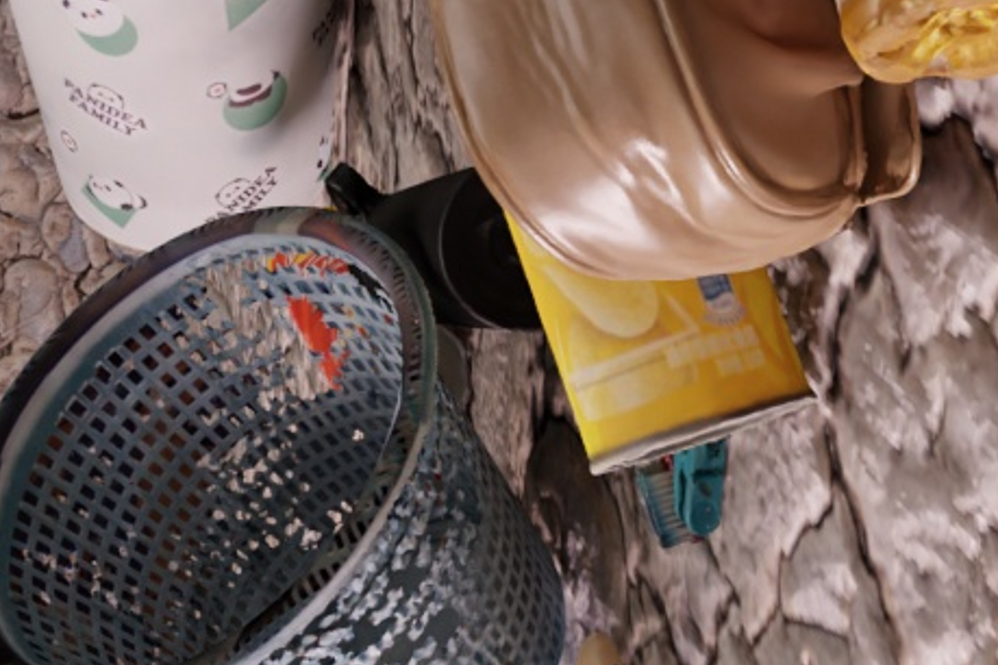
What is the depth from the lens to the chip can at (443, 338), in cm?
109.2
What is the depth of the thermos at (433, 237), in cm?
86.4
